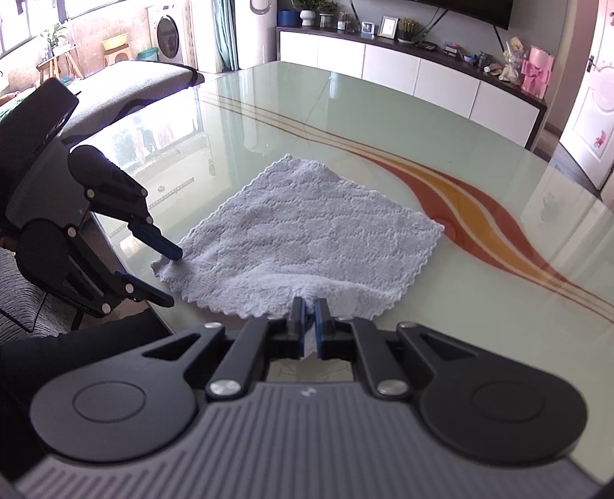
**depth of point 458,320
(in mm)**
238

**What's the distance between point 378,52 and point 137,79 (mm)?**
1453

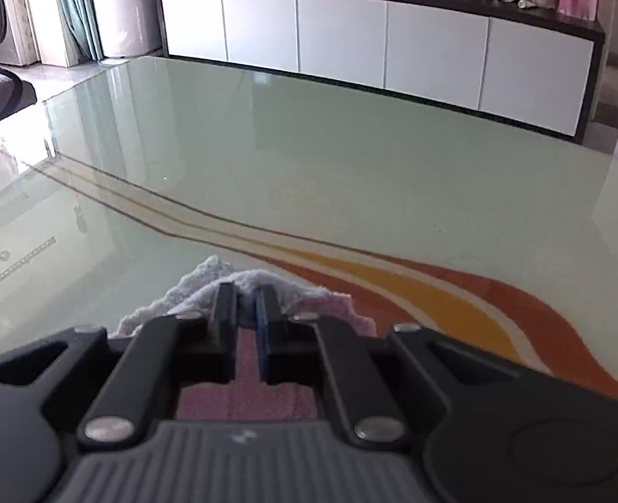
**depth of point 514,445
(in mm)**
56

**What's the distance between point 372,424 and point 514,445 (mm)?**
21

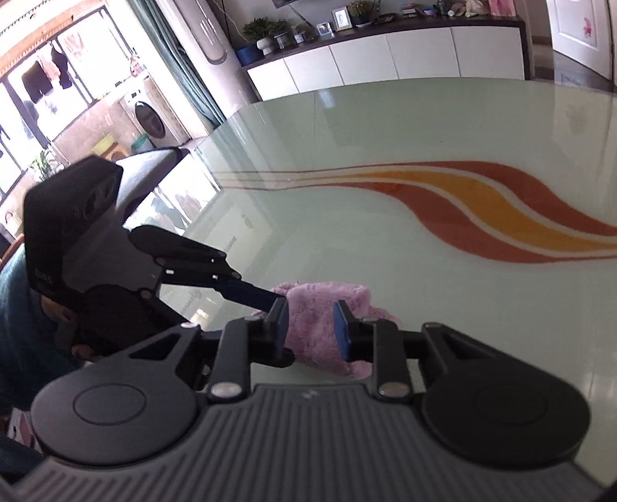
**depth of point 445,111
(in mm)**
398

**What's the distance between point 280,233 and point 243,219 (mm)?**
82

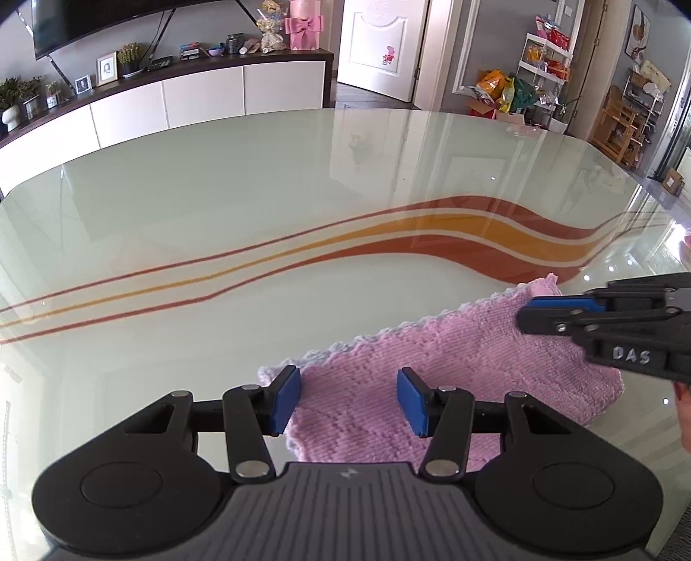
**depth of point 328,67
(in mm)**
1258

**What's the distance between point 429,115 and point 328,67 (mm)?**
1073

